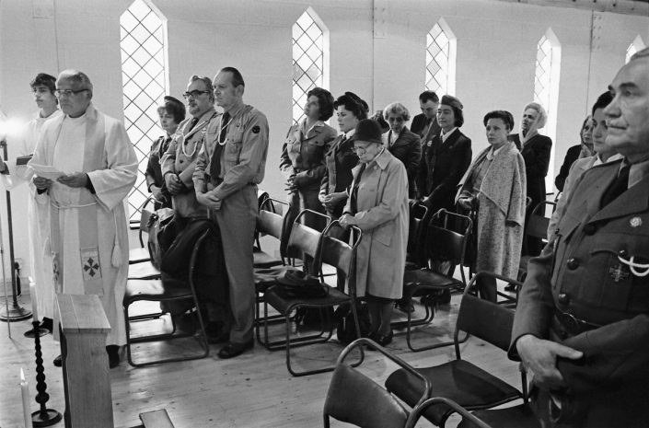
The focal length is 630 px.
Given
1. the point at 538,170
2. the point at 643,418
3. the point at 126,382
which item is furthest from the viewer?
the point at 538,170

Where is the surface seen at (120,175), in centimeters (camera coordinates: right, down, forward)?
(-119, -22, 367)

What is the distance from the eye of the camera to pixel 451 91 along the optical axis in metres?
7.82

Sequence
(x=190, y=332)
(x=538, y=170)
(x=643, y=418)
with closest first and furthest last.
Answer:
1. (x=643, y=418)
2. (x=190, y=332)
3. (x=538, y=170)

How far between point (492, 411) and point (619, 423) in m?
0.76

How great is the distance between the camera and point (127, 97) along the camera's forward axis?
242 inches

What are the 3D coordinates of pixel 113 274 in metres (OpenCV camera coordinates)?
(-1.26, 0.36, 3.76)

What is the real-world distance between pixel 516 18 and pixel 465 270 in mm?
3730

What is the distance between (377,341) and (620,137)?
9.21 feet

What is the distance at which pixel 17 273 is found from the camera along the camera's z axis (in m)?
5.33

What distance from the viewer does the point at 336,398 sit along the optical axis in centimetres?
202

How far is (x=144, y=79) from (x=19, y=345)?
9.90 ft

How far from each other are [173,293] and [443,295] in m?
2.24

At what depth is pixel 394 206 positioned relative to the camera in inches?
150

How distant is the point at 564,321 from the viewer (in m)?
1.61

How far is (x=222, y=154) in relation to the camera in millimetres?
3904

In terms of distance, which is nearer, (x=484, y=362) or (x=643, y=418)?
(x=643, y=418)

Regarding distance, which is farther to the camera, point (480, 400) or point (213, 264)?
point (213, 264)

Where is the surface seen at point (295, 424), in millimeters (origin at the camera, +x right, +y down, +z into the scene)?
(-143, 1023, 3064)

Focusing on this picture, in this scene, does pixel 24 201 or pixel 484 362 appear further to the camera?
pixel 24 201

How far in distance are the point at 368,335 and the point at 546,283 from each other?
249cm

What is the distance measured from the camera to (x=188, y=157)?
4.25 metres

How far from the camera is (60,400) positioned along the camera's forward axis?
3340 millimetres
